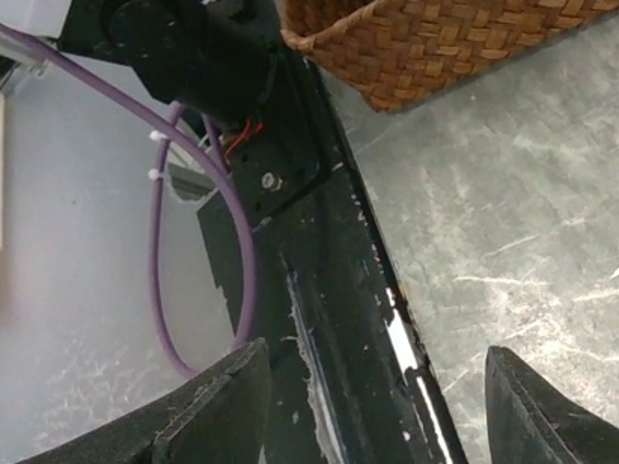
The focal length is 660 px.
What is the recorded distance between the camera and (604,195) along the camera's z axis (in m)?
0.28

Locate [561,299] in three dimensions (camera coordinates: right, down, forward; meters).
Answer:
(0.116, 0.031, 0.287)

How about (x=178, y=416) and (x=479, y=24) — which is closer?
(x=178, y=416)

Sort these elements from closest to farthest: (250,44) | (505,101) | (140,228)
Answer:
(505,101), (250,44), (140,228)

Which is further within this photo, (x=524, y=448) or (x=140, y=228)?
(x=140, y=228)

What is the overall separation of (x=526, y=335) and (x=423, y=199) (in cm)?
9.7

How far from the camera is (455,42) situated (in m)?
0.32

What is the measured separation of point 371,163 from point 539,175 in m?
0.11

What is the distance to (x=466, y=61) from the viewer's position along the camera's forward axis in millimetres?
333

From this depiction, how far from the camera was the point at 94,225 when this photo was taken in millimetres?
588

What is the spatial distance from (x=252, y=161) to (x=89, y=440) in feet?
1.19

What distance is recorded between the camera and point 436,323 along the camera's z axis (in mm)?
332

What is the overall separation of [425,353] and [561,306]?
7.8cm

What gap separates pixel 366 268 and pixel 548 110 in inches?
5.13

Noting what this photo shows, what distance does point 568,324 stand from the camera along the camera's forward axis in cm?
28.2

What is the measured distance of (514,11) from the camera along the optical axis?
0.983 feet

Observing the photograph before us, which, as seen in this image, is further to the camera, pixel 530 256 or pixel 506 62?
pixel 506 62

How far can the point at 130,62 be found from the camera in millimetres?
382

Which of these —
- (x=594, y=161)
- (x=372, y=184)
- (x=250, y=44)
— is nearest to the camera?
(x=594, y=161)

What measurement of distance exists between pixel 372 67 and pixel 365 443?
0.646 feet

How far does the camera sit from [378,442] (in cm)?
33.7

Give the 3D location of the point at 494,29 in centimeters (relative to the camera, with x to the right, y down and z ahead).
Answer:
(8.9, -9.7, 31.1)

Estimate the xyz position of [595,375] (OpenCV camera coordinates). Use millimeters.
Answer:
(125, 62, 267)
